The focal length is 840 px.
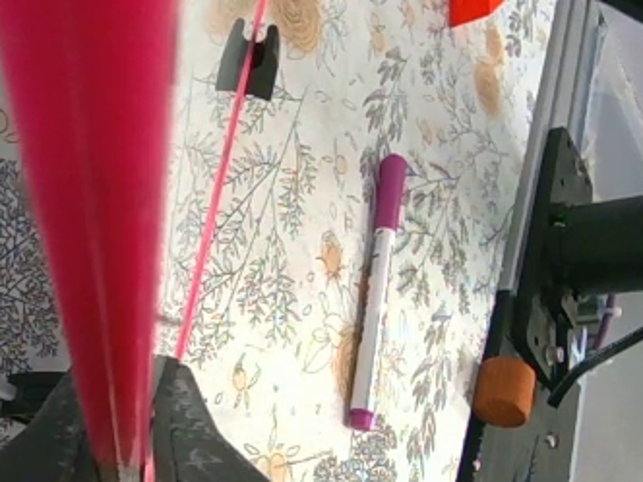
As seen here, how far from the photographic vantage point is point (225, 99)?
34.2 cm

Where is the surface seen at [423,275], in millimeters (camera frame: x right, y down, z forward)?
(51, 19, 467)

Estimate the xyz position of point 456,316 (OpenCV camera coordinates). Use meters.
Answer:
(0.072, 0.043, 0.494)

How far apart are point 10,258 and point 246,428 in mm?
125

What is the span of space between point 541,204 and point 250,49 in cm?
30.8

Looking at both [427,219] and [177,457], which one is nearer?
[177,457]

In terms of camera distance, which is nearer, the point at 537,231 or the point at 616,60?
the point at 537,231

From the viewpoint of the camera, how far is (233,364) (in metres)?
0.323

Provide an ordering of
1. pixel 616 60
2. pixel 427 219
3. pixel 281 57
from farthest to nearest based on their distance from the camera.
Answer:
pixel 616 60 > pixel 427 219 > pixel 281 57

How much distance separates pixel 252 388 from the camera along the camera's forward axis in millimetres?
330

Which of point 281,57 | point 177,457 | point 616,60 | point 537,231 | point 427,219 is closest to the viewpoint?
point 177,457

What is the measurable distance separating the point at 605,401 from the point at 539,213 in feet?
0.548

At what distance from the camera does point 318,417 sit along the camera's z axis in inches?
14.38

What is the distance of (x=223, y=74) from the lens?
1.130ft

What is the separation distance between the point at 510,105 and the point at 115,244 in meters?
0.573

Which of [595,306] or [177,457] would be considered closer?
[177,457]

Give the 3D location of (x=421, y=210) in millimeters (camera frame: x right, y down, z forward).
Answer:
(51, -17, 476)

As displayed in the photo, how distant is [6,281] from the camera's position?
0.238 m

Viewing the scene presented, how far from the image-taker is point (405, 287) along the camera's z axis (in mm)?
449

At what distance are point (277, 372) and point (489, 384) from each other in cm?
18.4

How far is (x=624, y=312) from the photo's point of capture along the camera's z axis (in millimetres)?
746

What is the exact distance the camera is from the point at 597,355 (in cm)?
60.6

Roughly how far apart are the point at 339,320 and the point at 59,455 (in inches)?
11.94
